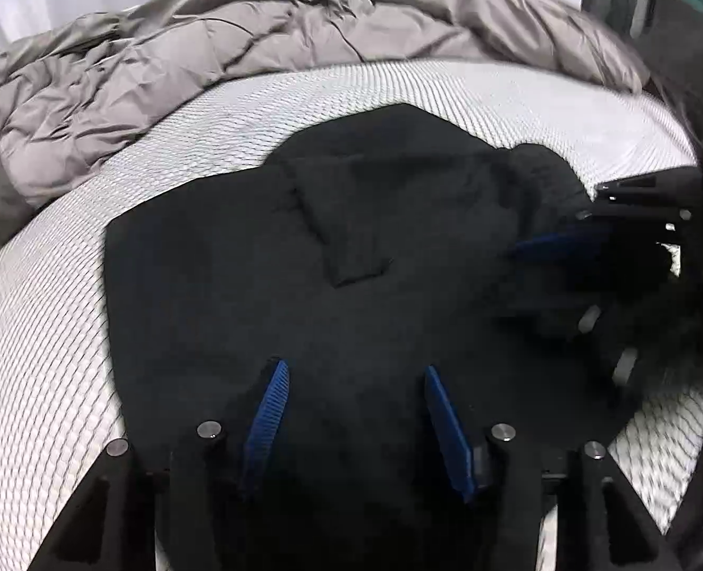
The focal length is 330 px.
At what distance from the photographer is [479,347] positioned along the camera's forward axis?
140 mm

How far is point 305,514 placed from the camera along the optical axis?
97mm

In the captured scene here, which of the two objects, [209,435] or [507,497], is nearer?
[507,497]

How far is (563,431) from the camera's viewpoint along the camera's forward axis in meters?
0.113

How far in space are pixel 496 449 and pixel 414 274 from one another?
107mm

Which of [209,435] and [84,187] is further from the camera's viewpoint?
[84,187]

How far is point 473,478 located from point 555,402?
0.088 m

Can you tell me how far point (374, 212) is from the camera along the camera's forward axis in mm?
188

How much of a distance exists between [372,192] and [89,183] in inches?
15.98

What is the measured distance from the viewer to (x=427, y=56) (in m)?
0.558

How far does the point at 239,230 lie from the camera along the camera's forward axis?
182 mm

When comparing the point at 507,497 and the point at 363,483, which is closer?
the point at 507,497

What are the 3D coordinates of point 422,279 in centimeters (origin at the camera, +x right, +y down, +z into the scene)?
(3.6, -0.3, 16.3)

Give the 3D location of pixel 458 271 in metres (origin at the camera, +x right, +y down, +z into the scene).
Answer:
(0.056, -0.008, 0.166)

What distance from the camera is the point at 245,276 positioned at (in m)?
0.165

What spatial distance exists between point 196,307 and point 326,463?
0.100 metres

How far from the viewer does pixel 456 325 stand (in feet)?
0.484

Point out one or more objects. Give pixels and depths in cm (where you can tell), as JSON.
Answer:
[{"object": "back pocket", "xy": [342, 217], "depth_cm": 18.4}, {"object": "white textured mattress", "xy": [37, 334]}]
